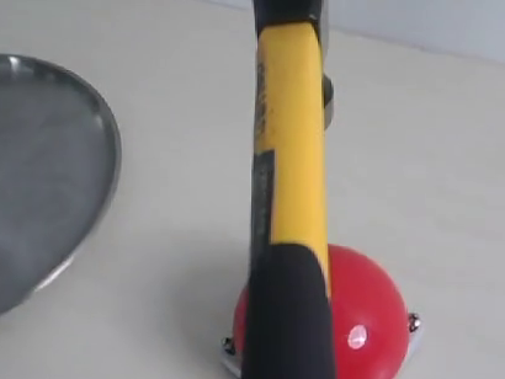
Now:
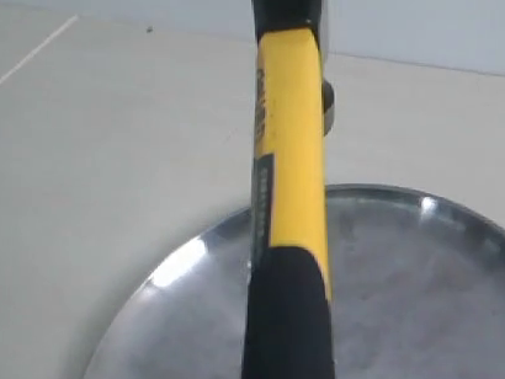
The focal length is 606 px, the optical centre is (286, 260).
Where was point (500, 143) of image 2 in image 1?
[123, 29]
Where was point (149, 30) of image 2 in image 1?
out of view
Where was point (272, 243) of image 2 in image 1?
moved
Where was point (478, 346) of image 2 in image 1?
[69, 156]
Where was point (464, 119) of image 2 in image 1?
[102, 11]
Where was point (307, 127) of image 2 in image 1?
moved
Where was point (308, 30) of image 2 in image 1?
moved
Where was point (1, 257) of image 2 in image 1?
out of view
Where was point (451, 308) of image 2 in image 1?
[57, 134]
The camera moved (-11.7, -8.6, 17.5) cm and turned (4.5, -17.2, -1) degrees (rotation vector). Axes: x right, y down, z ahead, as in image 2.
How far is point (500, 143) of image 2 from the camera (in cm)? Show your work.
Match in image 1: (123, 29)
Lens distortion: small
Without the rotation = (123, 29) rotated by (-4.5, 17.2, 1) degrees = (314, 88)
Parallax in x = 314 − 500 = -186 px
Pixels from centre = 314 − 286 = 28 px
Depth = (focal length × move right − pixels from centre × move ahead) / parallax = (606 × (-11.7) − 28 × 17.5) / (-186) = (-7090.2 − 490) / (-186) = -7580.2 / (-186) = 40.8 cm
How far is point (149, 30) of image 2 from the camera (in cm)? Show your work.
Match in image 1: out of view, so can't triangulate
Estimated depth ≈ 64.6 cm
